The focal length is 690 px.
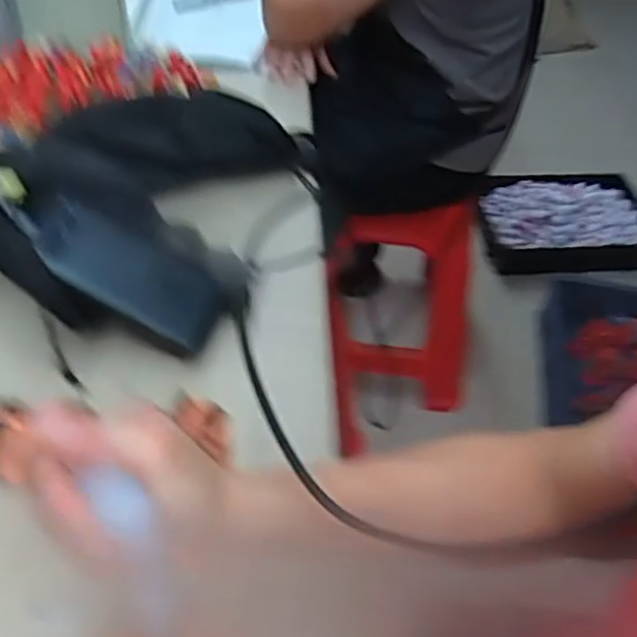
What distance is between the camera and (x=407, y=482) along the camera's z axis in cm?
42.1

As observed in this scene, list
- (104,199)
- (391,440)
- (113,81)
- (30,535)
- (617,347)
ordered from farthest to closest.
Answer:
(617,347) → (391,440) → (113,81) → (104,199) → (30,535)

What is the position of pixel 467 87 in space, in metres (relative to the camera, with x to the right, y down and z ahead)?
(0.204, -0.317, 0.921)

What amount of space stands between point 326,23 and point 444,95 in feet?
0.638

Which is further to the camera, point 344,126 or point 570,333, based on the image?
point 570,333

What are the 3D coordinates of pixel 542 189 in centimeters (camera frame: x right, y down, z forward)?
(56.7, -32.5, 170.8)

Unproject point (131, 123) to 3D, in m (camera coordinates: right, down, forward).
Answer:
(-0.178, -0.186, 0.653)

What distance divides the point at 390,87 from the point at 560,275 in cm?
82.3

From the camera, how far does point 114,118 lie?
64.8 cm

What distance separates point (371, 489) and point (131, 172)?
372 millimetres

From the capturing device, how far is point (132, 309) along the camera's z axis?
0.541 m

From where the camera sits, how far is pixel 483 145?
99.5 cm

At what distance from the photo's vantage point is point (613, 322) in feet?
4.819

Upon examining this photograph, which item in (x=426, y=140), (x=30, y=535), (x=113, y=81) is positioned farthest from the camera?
(x=426, y=140)

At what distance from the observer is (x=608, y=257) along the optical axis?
1623 millimetres

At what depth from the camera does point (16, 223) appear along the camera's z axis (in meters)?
0.531

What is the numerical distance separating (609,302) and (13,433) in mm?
1317

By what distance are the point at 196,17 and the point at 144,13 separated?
8.3 cm

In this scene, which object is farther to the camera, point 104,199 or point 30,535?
point 104,199

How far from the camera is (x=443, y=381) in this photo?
1.348 m

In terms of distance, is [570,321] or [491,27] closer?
[491,27]

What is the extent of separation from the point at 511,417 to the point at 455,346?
184mm

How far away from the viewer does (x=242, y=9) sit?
1.007 meters
